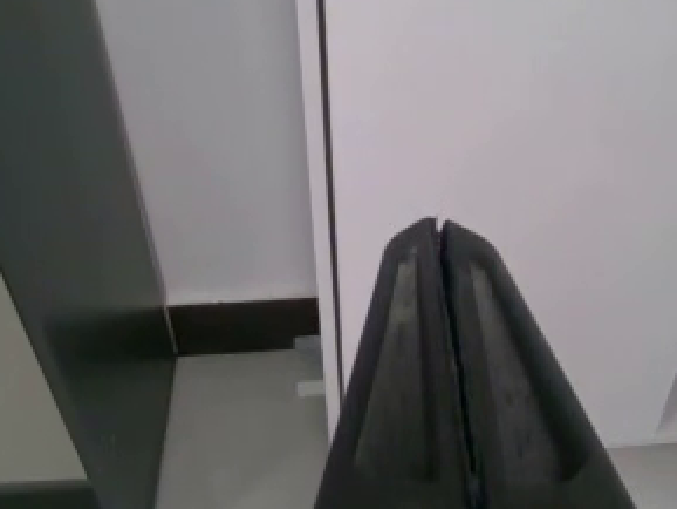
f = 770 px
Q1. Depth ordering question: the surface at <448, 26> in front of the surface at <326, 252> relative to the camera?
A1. Yes.

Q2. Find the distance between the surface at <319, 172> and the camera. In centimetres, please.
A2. 40.8

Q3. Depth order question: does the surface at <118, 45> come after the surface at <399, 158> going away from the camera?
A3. Yes.

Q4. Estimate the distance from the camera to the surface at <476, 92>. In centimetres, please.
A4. 38.3

